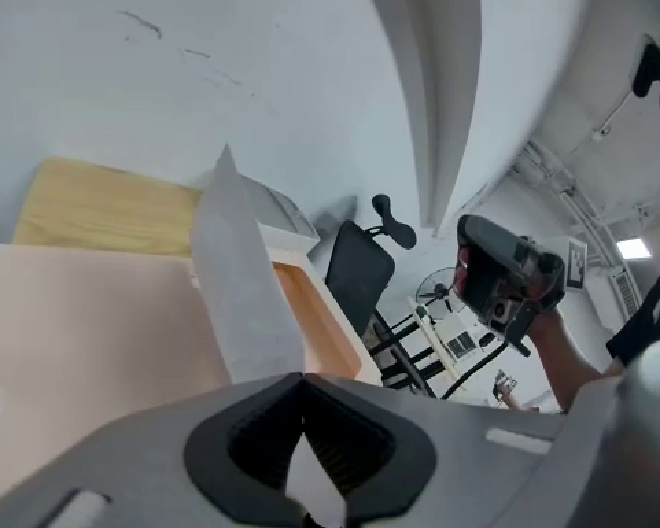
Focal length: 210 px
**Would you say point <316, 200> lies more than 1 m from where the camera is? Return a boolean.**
false

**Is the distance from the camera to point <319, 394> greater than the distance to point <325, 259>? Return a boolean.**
false

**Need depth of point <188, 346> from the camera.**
Roughly 0.199 m from the viewpoint.

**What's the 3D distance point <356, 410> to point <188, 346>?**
0.227 m

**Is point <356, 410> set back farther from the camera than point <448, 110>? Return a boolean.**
false

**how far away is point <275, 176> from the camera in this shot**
About 0.565 m.

